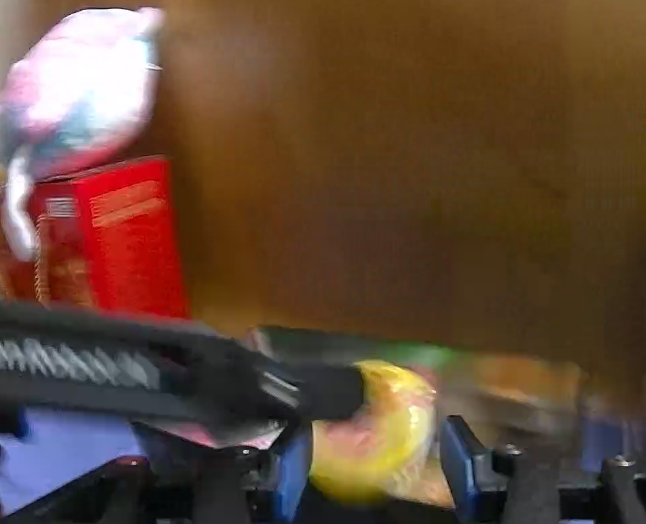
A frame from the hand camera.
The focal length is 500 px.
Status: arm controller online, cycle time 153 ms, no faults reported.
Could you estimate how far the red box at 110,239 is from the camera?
around 0.384 meters
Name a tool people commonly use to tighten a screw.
A screwdriver
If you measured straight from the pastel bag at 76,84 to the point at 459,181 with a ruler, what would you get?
around 0.299 meters
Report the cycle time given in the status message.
153 ms
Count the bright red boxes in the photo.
There is one bright red box.
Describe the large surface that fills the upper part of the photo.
It is a plain brown surface that looks like wood.
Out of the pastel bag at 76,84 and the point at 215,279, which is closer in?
the pastel bag at 76,84
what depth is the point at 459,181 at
around 0.340 meters
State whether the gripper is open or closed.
The gripper is open, with its fingers spread apart.
